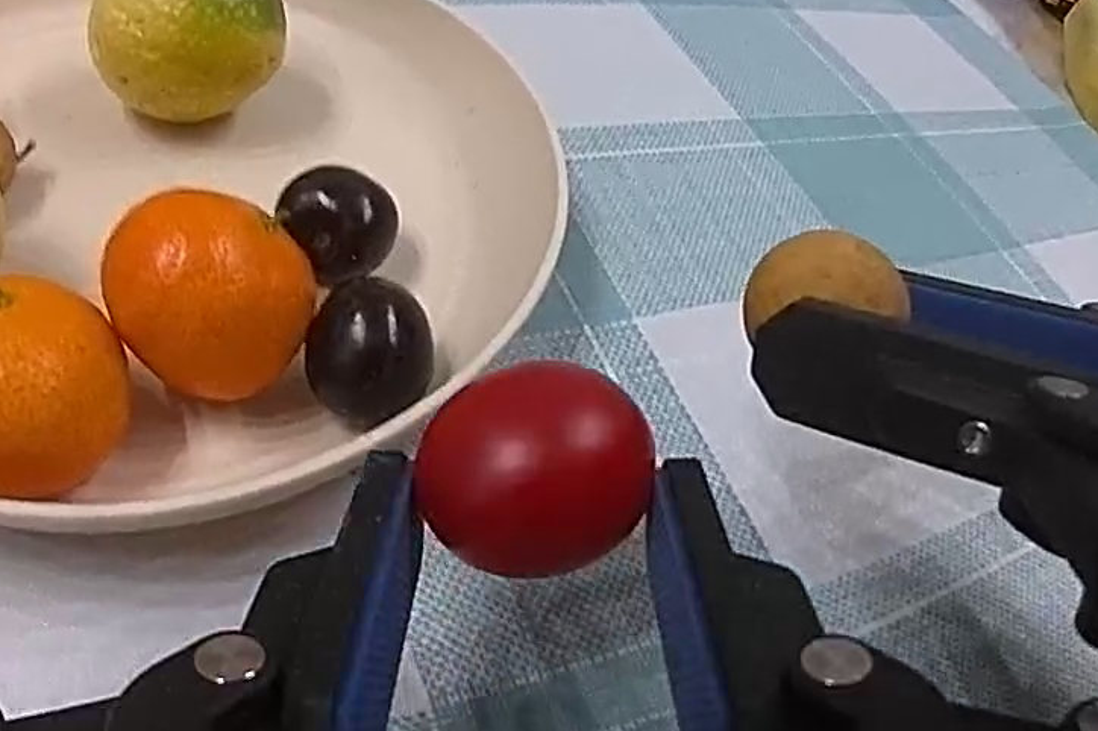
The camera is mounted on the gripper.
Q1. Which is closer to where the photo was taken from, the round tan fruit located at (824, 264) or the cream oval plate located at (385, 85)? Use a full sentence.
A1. Weighing the round tan fruit located at (824, 264) against the cream oval plate located at (385, 85) for camera distance, the nearer is the round tan fruit.

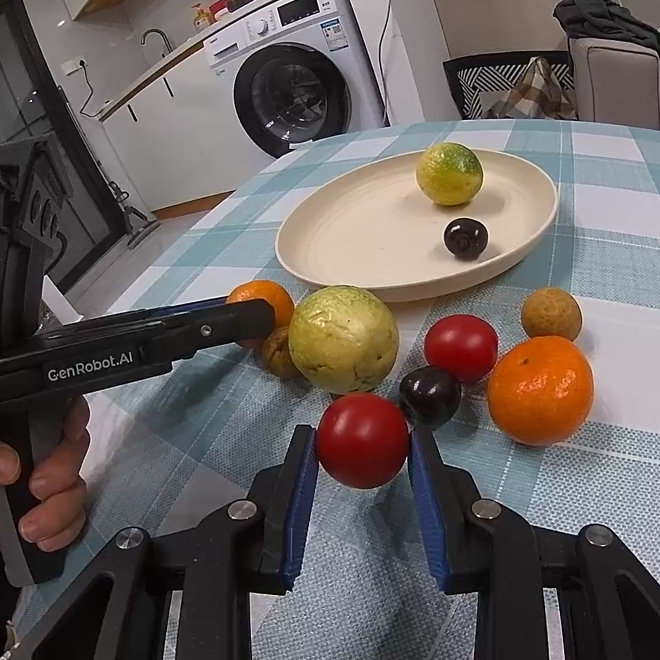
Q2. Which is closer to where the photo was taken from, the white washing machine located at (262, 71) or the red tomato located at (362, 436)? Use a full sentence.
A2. Weighing the white washing machine located at (262, 71) against the red tomato located at (362, 436) for camera distance, the nearer is the red tomato.

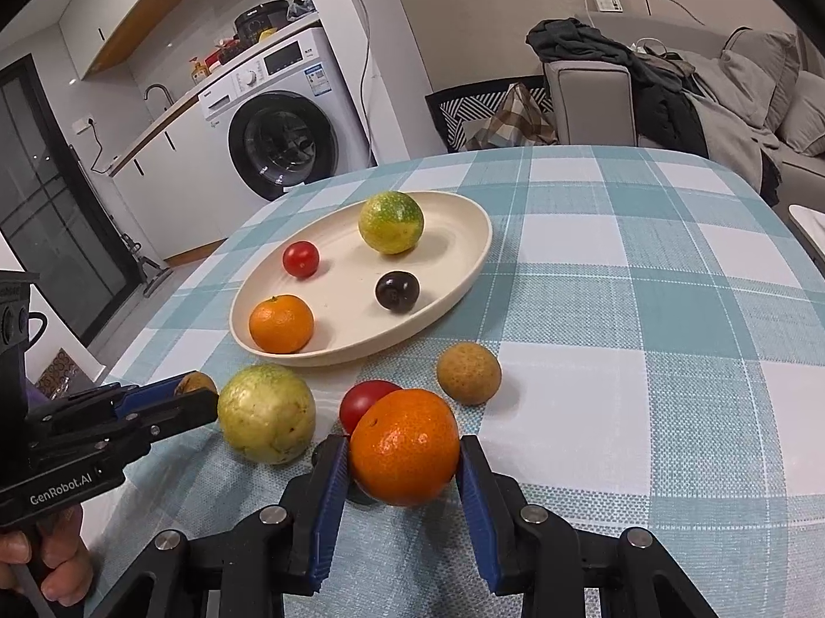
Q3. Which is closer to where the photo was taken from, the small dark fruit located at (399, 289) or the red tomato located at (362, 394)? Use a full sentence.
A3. Weighing the small dark fruit located at (399, 289) against the red tomato located at (362, 394) for camera distance, the nearer is the red tomato.

